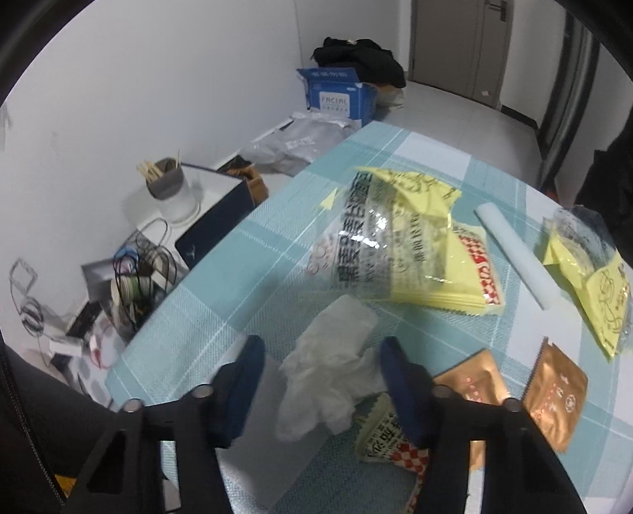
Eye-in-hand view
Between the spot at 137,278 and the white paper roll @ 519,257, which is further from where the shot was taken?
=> spot at 137,278
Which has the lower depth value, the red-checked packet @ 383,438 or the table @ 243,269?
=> red-checked packet
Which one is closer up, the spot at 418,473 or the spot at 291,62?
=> spot at 418,473
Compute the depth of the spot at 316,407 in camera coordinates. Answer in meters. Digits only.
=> 0.100
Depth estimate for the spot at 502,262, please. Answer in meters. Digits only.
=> 0.151
